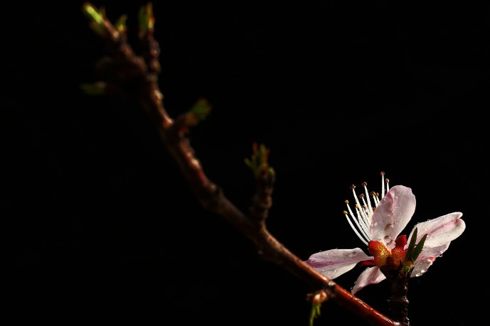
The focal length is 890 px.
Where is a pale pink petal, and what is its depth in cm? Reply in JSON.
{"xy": [336, 261], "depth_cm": 17.4}
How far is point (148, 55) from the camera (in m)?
0.13
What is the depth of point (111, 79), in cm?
12.8
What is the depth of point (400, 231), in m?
0.17
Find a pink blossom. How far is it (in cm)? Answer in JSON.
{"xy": [387, 235], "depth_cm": 17.3}
